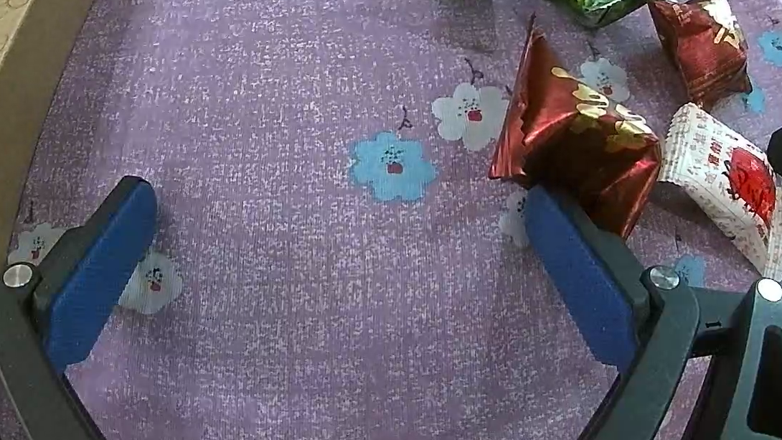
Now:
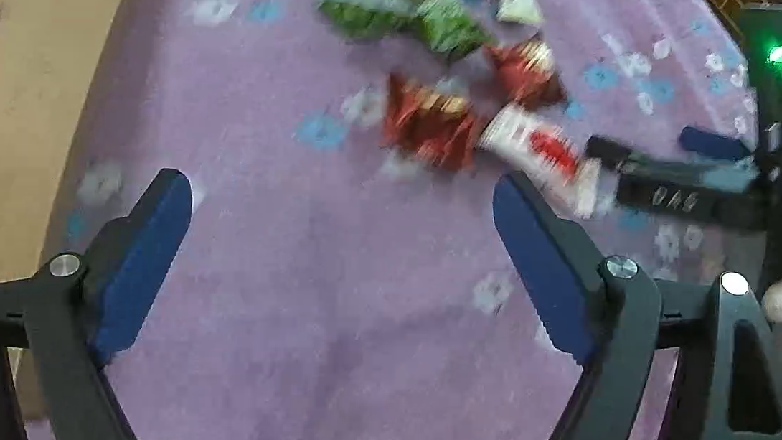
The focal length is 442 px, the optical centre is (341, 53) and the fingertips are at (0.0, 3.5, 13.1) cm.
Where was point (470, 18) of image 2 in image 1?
out of view
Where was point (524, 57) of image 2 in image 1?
[712, 21]
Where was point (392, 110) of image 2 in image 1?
[517, 121]
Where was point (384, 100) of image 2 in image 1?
[503, 101]
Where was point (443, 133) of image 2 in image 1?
[608, 169]
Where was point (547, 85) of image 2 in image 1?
[738, 66]
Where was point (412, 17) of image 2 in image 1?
out of view
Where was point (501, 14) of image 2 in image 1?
out of view
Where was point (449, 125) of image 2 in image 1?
[621, 156]
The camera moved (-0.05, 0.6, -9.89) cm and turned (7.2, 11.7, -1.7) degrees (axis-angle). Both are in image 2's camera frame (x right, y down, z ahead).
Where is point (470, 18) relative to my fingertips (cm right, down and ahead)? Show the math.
Match in image 1: out of view, so can't triangulate
Depth by eye ≈ 25.4 cm
Right of the camera ≈ 7.6 cm
Down from the camera ≈ -2.1 cm
Offset = (right, down, depth) - fingertips = (7.6, -2.1, 25.4) - (0.0, 3.5, 13.1) = (7.6, -5.6, 12.3) cm
Would the fingertips close on that exact spot? no
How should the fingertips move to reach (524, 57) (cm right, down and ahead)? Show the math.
Match in image 1: (712, 21)
Lens distortion: too large to triangulate
Depth by eye ≈ 23.9 cm
Right of the camera ≈ 10.6 cm
Down from the camera ≈ 0.2 cm
Offset = (right, down, depth) - fingertips = (10.6, 0.2, 23.9) - (0.0, 3.5, 13.1) = (10.6, -3.3, 10.8) cm
Would the fingertips close on that exact spot? no
